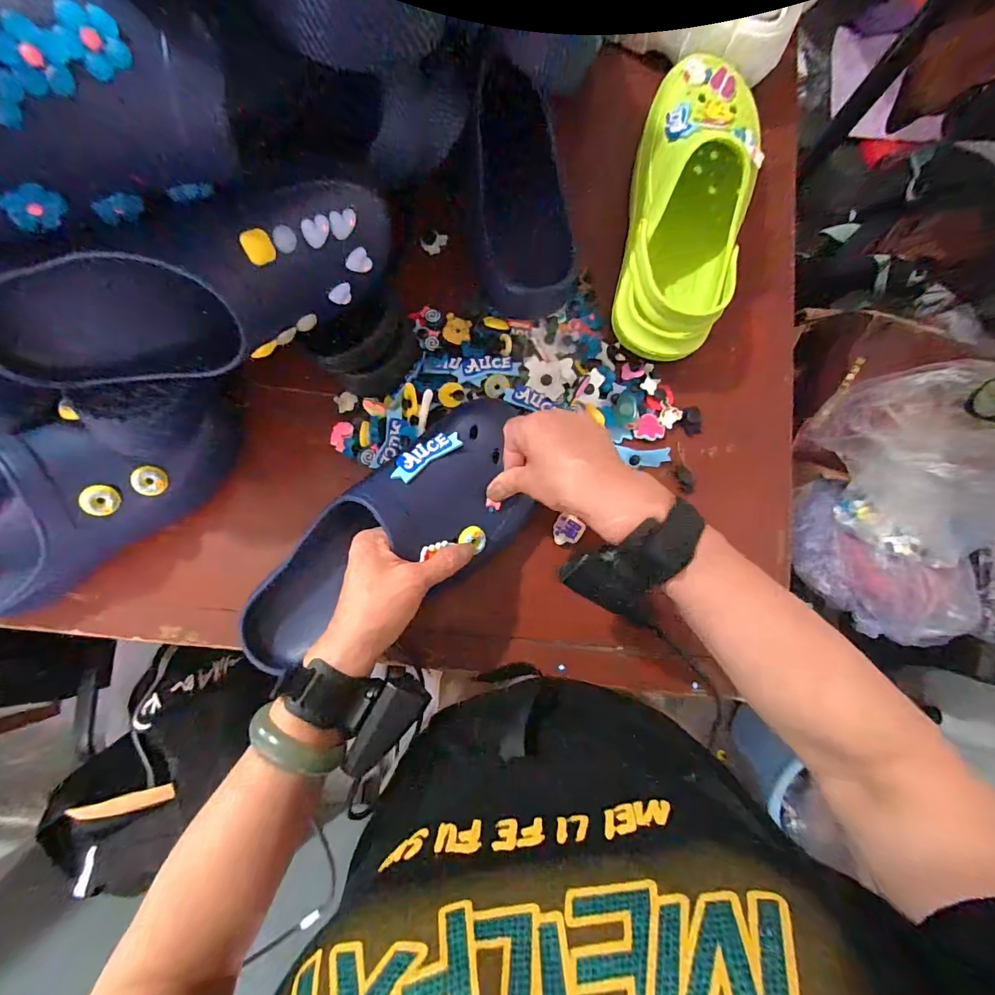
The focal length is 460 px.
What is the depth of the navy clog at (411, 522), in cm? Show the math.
Edge pixels: (239, 628), (520, 411)
True size ≈ 28.8 cm
Apparent size = √((520 - 239)² + (628 - 411)²) = 355 px
Distance from the camera = focal length · true size / apparent size = 460 · 28.8 / 355 = 37.3 cm
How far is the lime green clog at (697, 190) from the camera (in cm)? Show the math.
Edge pixels: (720, 58), (655, 361)
True size ≈ 28.4 cm
Apparent size = √((720 - 655)² + (361 - 58)²) = 310 px
Distance from the camera = focal length · true size / apparent size = 460 · 28.4 / 310 = 42.1 cm
